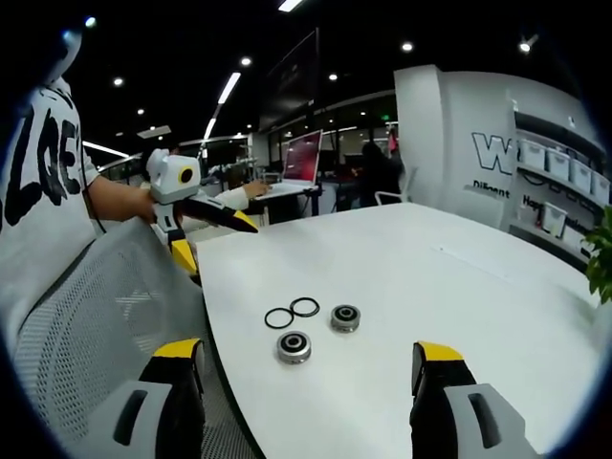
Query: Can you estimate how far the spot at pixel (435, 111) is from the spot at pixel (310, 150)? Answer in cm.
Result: 202.3 cm.
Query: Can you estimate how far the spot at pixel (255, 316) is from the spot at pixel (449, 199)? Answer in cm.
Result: 238.8 cm.
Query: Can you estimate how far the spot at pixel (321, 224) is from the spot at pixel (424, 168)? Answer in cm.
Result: 204.1 cm.
